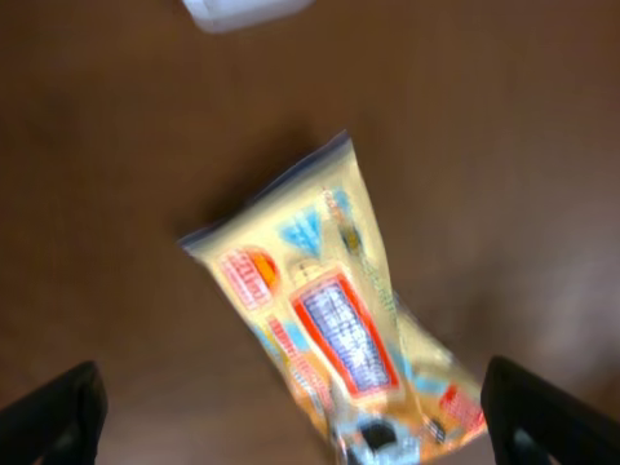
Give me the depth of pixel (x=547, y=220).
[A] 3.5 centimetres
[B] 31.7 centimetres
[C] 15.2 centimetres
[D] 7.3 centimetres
B
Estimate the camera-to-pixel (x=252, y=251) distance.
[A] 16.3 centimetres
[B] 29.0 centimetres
B
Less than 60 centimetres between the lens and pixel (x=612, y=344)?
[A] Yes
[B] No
A
